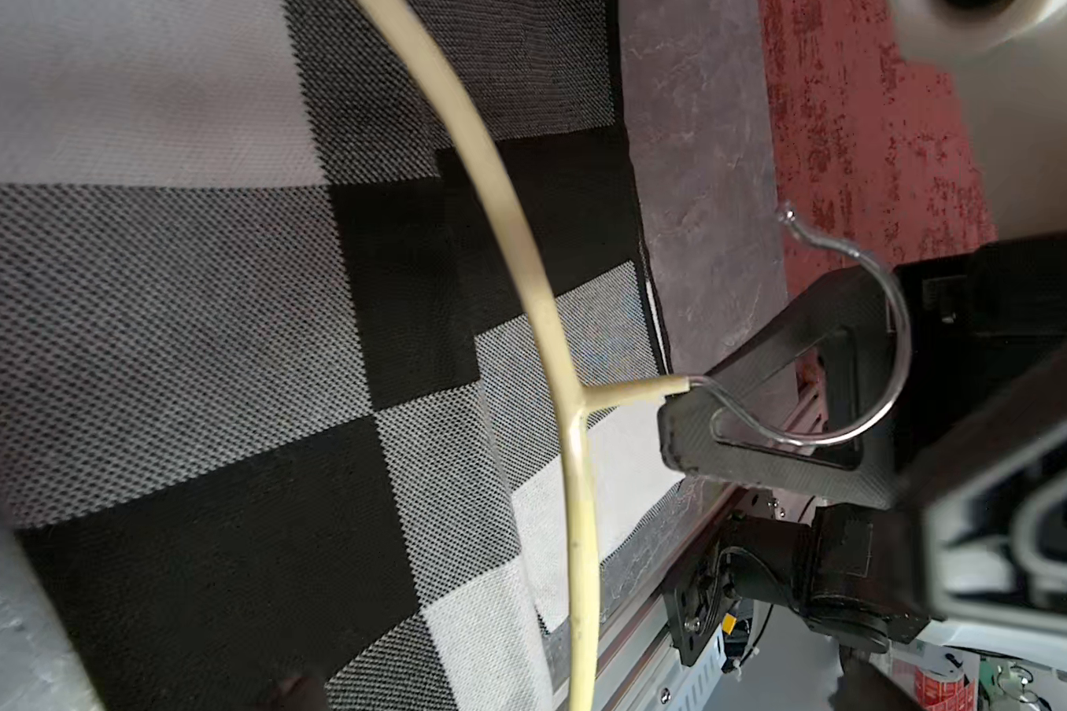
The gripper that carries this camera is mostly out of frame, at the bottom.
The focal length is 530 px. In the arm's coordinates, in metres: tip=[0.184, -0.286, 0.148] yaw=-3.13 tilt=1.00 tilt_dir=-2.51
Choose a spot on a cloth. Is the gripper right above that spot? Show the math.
Cloth: at (150, 186)
Spot straight below the gripper: (273, 565)
Gap right in the picture ≈ -0.036 m
Gap up in the picture ≈ 0.108 m
Picture right, in the arm's axes = (cos(yaw), sin(yaw)) = (cos(-3.13), sin(-3.13)) = (-1.000, -0.012)
Picture up, in the arm's axes = (-sin(yaw), cos(yaw)) = (0.012, -1.000)
Move = gap right × picture right + gap up × picture up = -0.036 × (-1.000, -0.012) + 0.108 × (0.012, -1.000) = (0.037, -0.108) m
Goal = tip + move = (0.184, -0.286) + (0.037, -0.108) = (0.221, -0.394) m
Length of the move = √(0.037² + (-0.108)²) = 0.114 m
Lined up (within 0.02 m)? 0.114 ≥ 0.02, so no
